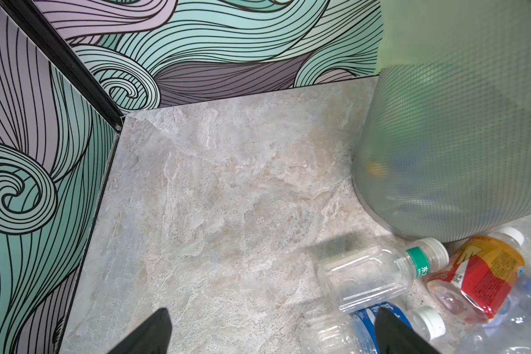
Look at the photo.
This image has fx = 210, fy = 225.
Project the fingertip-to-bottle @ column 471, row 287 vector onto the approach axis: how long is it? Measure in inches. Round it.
~4 inches

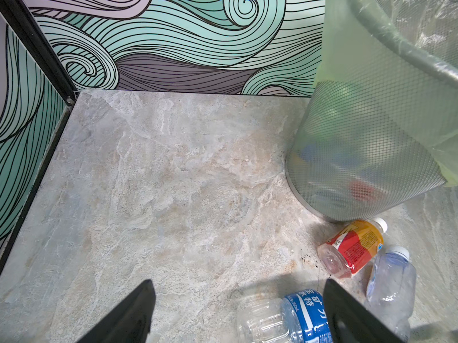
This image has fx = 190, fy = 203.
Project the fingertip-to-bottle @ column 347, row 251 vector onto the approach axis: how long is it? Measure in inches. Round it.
~6 inches

